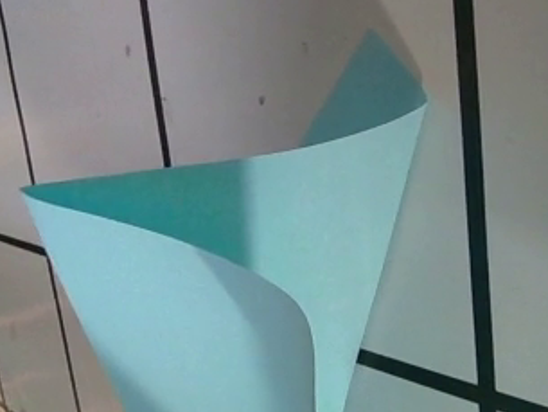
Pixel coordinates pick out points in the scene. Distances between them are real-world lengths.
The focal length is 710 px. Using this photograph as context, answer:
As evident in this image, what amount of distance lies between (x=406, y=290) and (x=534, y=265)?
30 mm

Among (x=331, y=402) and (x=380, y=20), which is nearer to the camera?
(x=380, y=20)

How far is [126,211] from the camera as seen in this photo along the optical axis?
0.120 metres

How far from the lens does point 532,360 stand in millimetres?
123

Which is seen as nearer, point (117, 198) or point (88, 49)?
point (117, 198)

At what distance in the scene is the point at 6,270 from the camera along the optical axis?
325mm

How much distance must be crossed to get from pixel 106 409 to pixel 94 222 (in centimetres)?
17.4

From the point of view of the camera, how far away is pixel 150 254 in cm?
12.1

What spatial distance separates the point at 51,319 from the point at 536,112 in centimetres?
23.8

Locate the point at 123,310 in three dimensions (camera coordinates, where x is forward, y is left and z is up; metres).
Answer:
(0.131, 0.028, -0.019)

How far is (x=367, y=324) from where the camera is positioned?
153 millimetres

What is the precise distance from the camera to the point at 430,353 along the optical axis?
0.141m

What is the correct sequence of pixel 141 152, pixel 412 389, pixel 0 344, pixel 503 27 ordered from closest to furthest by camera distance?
pixel 503 27 → pixel 412 389 → pixel 141 152 → pixel 0 344

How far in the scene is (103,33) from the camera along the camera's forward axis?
0.209 m

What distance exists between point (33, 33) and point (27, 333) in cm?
14.3

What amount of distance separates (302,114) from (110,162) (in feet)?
0.303

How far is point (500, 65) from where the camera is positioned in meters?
0.114

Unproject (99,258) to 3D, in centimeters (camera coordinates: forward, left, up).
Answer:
(12.6, 3.1, -0.9)

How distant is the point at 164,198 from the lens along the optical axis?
0.118 metres

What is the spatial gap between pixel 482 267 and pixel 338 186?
0.030 metres

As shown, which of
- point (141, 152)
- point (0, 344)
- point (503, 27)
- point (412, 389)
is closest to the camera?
point (503, 27)

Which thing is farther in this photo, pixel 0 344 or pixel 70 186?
pixel 0 344

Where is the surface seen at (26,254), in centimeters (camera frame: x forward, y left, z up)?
(30.2, 10.4, -2.0)
